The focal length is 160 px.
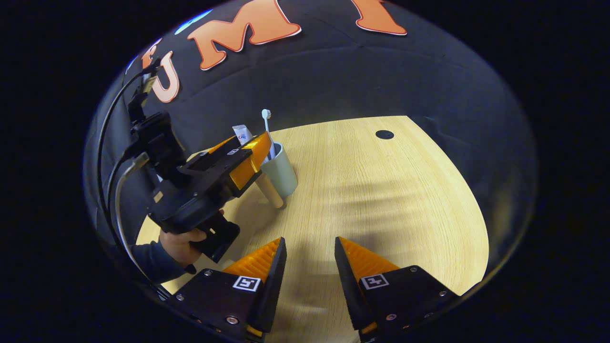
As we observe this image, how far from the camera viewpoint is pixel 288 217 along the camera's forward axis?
26.0cm

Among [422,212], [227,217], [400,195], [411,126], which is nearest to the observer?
[422,212]

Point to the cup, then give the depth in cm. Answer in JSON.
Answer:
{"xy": [282, 171], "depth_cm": 27.0}

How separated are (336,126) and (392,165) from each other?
0.250 metres

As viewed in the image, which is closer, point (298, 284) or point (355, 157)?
point (298, 284)

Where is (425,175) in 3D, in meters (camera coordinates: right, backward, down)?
(0.240, -0.237, 0.000)

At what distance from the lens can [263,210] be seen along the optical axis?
28.9 centimetres

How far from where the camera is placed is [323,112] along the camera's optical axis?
458mm

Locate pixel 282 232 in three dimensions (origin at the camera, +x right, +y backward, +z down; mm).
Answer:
(-39, -241, 109)

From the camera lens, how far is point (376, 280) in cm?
6.1

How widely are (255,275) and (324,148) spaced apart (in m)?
0.358

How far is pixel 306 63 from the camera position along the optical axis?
0.311 meters

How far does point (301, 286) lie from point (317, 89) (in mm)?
518

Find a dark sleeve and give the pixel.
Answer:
(150, 262)

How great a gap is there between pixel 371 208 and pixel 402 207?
2.20 inches

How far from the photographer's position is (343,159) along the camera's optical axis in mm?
339

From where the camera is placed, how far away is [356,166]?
1.019ft

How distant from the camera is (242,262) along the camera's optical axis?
94 mm

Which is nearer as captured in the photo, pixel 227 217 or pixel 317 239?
pixel 317 239
